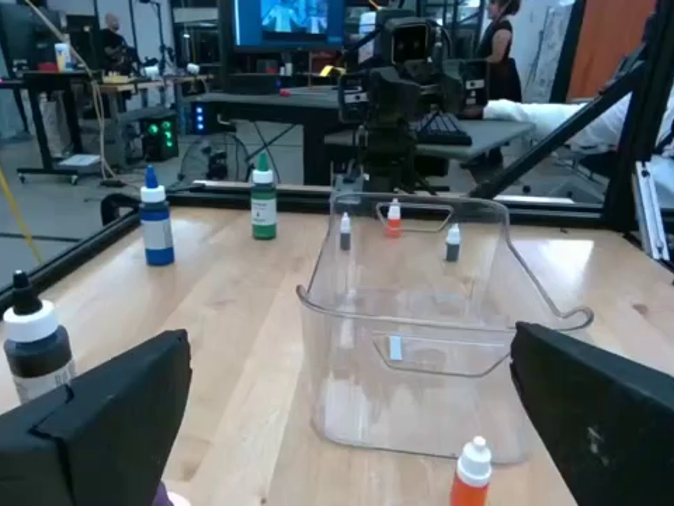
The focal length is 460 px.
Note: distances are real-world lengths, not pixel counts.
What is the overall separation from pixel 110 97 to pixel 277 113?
9.970 ft

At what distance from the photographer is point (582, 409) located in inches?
3.34

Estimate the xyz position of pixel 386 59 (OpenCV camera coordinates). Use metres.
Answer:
(0.058, -0.228, 0.543)

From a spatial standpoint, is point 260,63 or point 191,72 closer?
point 260,63

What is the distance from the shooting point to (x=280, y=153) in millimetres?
3143

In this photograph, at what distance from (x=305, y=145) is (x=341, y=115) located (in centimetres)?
56.7

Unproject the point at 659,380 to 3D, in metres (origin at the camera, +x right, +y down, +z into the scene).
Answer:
(0.052, 0.021, 0.076)

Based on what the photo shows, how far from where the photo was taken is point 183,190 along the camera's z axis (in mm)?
771

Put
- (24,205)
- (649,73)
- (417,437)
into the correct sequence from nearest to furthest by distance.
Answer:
(417,437) < (649,73) < (24,205)

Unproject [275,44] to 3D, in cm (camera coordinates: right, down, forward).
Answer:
(-17.2, -58.1, 126.0)

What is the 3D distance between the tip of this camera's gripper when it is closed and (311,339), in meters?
0.172

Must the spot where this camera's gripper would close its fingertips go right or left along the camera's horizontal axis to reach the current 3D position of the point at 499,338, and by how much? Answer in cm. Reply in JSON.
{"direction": "right", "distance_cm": 8.3}

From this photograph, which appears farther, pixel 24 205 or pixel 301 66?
pixel 24 205

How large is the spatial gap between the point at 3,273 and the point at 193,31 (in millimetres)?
2934

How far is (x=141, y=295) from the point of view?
465 millimetres

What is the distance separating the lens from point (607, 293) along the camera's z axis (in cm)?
51.0

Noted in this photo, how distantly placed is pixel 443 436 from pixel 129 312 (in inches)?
12.29

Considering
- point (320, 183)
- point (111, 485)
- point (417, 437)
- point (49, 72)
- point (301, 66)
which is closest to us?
point (111, 485)

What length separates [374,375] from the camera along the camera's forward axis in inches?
11.07

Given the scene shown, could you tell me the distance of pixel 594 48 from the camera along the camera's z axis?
3.816 metres

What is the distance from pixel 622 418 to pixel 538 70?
498.7 centimetres

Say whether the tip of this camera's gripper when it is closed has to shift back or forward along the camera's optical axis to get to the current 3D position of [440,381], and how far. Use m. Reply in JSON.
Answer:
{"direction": "forward", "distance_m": 0.167}

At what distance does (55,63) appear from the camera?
137.06 inches

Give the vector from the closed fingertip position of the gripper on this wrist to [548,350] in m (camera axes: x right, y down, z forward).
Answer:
(0.040, -0.001, -0.016)

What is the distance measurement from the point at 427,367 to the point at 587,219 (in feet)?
1.800

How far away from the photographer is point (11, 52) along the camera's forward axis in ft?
11.243

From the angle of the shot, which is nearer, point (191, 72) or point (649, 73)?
point (649, 73)
